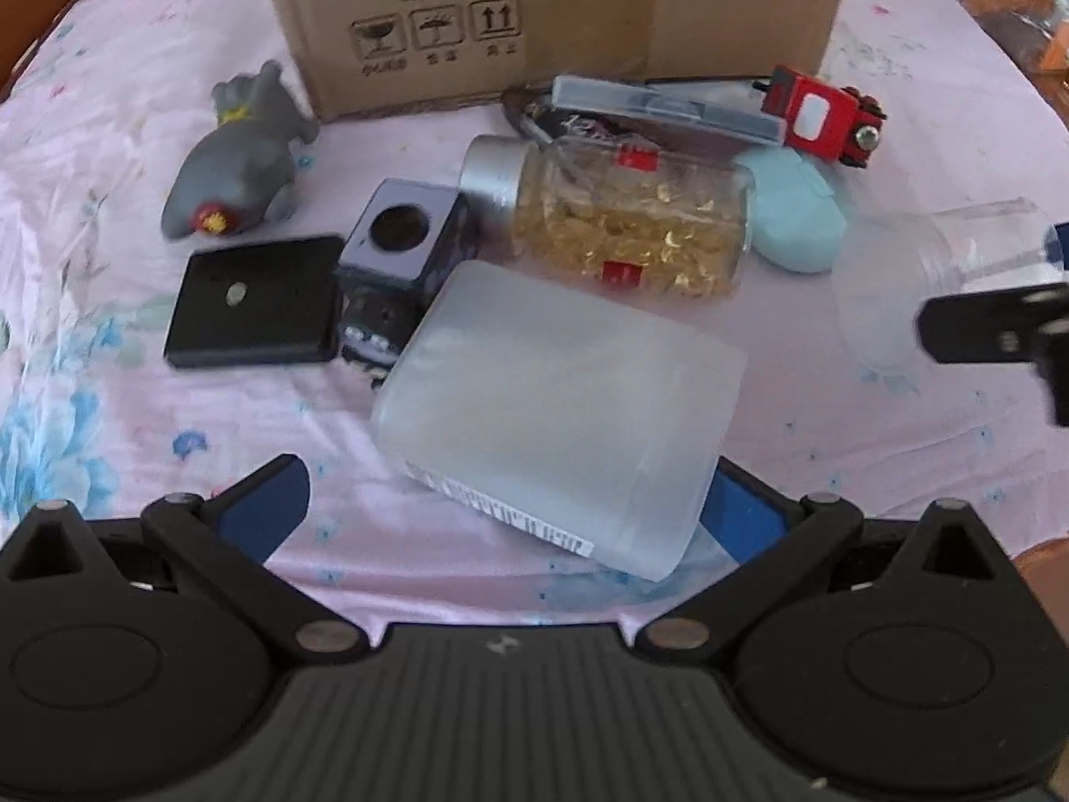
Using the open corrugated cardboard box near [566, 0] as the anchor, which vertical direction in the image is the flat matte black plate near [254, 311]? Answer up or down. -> down
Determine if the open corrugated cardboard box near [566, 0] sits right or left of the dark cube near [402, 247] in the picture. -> right
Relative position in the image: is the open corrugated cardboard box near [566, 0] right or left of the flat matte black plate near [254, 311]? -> right
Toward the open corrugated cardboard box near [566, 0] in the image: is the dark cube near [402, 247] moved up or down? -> up
